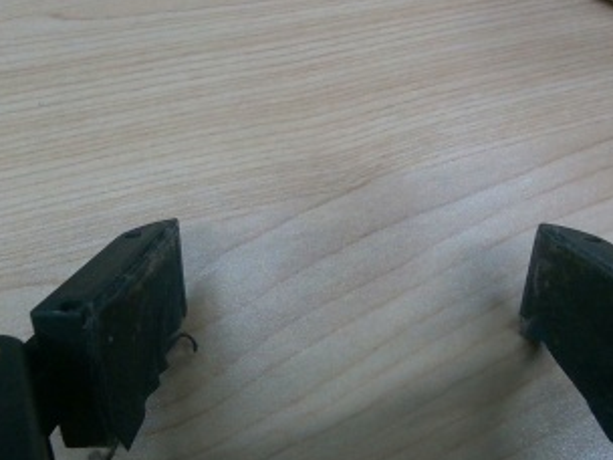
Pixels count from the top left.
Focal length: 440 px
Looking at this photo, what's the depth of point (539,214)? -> Approximately 11.6 cm.
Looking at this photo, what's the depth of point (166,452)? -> Approximately 9.2 cm.
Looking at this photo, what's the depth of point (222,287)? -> Approximately 10.8 cm.
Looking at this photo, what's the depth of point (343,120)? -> Approximately 13.1 cm.
